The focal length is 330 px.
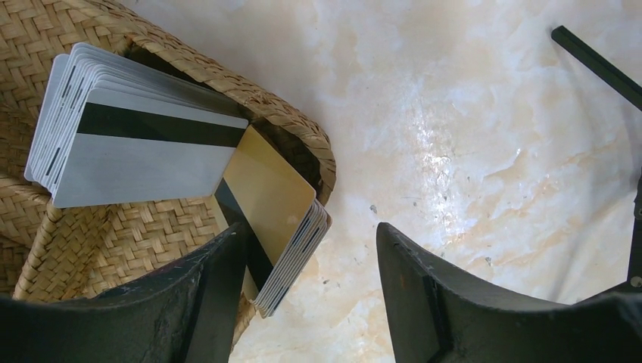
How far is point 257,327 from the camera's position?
0.231 m

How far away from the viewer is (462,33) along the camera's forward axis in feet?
0.588

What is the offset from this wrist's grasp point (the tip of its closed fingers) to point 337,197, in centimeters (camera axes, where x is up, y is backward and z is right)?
(1.2, -5.5, 1.4)

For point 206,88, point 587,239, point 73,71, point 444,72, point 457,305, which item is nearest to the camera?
point 457,305

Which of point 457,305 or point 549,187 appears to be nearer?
point 457,305

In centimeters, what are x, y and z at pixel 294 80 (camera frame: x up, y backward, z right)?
(5.9, -18.8, -1.6)

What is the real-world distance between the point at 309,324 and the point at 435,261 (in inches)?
6.19

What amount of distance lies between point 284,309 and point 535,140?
194mm

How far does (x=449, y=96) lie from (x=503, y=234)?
96 mm

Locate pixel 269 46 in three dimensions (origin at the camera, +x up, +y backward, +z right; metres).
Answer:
(0.077, -0.183, -0.029)

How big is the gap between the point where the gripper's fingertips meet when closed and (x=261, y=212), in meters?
0.025

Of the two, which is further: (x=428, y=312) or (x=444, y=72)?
(x=444, y=72)

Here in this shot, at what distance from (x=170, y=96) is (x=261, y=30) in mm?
72

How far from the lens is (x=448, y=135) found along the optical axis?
0.635ft

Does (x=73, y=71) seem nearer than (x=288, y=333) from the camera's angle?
Yes

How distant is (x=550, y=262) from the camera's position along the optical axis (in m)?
0.213

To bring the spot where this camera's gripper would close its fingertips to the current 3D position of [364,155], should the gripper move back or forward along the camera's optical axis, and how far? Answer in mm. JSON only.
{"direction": "forward", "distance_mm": 49}

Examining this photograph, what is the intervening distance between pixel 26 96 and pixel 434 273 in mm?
242

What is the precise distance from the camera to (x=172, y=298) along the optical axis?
0.231ft

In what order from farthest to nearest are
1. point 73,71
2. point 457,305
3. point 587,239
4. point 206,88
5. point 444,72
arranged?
point 587,239 > point 444,72 > point 206,88 > point 73,71 > point 457,305

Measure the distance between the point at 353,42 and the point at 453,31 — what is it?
2.18 inches

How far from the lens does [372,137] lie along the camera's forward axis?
195 millimetres

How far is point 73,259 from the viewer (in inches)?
7.23

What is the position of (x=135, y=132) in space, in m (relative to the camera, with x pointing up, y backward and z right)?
(0.021, -0.133, -0.076)

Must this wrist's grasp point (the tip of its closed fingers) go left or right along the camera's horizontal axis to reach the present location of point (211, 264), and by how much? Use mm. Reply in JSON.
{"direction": "left", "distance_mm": 28}

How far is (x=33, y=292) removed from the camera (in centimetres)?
16.5

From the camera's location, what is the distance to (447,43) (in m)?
0.181
